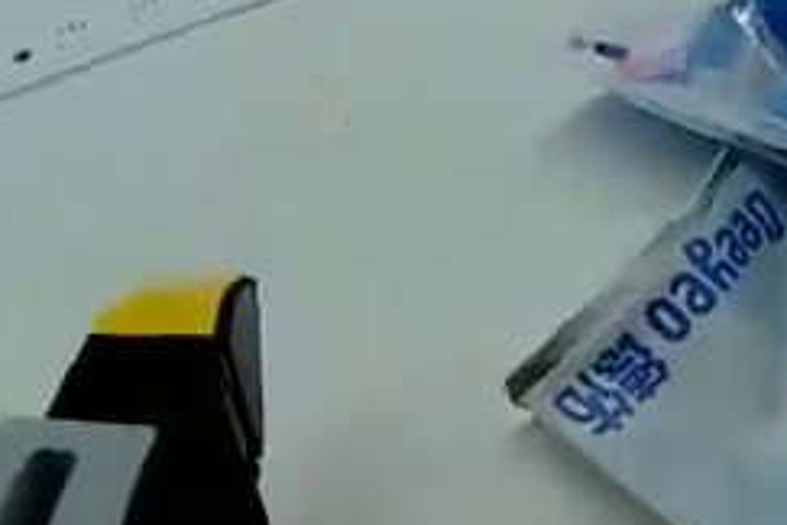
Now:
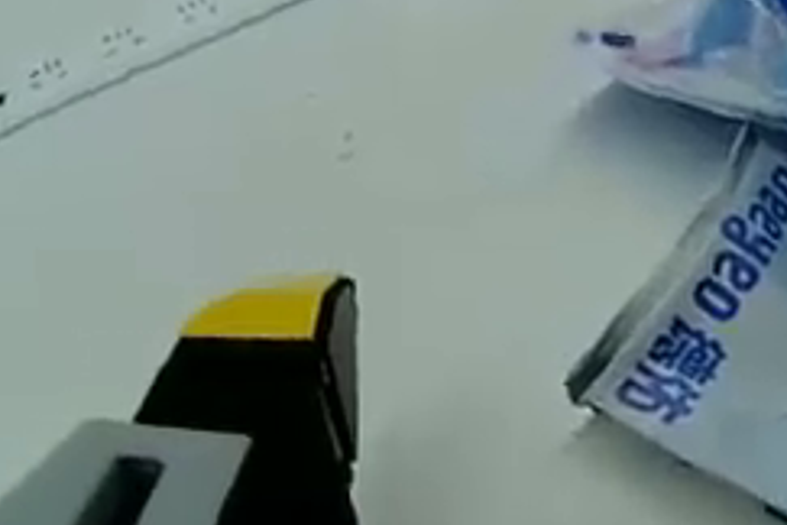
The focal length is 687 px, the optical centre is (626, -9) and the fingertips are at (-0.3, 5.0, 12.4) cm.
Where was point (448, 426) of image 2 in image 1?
[394, 409]
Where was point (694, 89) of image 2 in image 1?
[681, 106]
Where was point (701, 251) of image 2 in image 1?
[660, 269]
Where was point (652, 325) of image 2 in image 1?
[600, 338]
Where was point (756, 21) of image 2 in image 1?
[745, 45]
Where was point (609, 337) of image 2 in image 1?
[556, 343]
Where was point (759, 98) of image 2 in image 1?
[742, 122]
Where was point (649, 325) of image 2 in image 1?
[597, 337]
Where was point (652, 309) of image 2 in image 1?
[602, 321]
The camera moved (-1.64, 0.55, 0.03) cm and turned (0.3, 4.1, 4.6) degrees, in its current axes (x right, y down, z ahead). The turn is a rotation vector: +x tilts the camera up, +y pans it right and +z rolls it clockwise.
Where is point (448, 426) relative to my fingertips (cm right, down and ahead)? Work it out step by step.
Same point in image 1: (394, 409)
Lens distortion: too large to triangulate
Depth by eye ≈ 13.3 cm
Right of the camera ≈ -4.2 cm
Down from the camera ≈ 10.1 cm
Offset = (right, down, depth) − fingertips = (-4.2, 10.1, 13.3) − (-0.3, 5.0, 12.4) = (-3.9, 5.1, 0.9) cm
Would the fingertips close on that exact spot? no
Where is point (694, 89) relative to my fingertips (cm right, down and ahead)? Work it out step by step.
Same point in image 1: (681, 106)
Lens distortion: small
With the camera's turn undone = (681, 106) rotated by (-0.3, -4.1, -4.6) degrees = (641, 106)
Parallax in x = 641 − 694 = -53 px
Pixels from centre = 641 − 626 = 15 px
Depth = (focal length × move right − pixels from centre × move ahead) ÷ parallax = (687 × (-1.64) − 15 × 0.03) ÷ (-53) = (-1126.68 − 0.45) ÷ (-53) = -1127.13 ÷ (-53) = 21.3 cm
Right of the camera = (x − centre x) × depth ÷ focal length = (694 − 626) × 21.3 ÷ 687 = 2.1 cm
Down from the camera = (y − centre y) × depth ÷ focal length = (89 − (-9)) × 21.3 ÷ 687 = 3.0 cm
Offset = (right, down, depth) − fingertips = (2.1, 3.0, 21.3) − (-0.3, 5.0, 12.4) = (2.4, -2.0, 8.9) cm
Would the fingertips close on that exact spot? no
